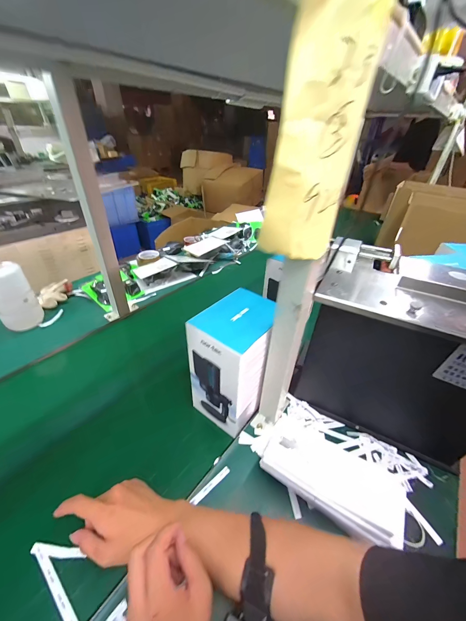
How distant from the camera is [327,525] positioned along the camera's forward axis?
1.245 feet

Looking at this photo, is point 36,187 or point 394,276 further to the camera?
point 36,187

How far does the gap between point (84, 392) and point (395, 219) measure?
136.0 cm

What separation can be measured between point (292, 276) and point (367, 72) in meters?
0.197

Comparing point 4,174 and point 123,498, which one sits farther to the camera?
point 4,174

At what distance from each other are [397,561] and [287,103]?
451mm

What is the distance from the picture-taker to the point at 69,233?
1716mm

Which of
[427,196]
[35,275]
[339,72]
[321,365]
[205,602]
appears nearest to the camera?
[339,72]

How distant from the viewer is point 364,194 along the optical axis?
2.202 m

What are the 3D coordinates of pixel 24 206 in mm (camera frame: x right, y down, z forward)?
(-1248, -624, 1503)

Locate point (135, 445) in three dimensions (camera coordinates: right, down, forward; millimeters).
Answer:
(-241, 333, 621)

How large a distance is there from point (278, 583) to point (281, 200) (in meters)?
0.423

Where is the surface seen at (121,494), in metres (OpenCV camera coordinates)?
(-0.158, 0.260, 0.354)

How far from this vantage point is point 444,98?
0.950m

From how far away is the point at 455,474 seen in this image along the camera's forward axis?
450 mm

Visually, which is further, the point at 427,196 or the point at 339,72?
the point at 427,196

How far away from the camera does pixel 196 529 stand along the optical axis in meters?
0.329

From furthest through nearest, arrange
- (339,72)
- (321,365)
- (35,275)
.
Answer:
(35,275)
(321,365)
(339,72)

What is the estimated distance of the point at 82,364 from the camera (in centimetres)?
63.6

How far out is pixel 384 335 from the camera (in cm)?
50.1

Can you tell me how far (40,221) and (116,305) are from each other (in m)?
1.311

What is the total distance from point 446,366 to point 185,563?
0.422m

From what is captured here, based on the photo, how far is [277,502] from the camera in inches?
15.95
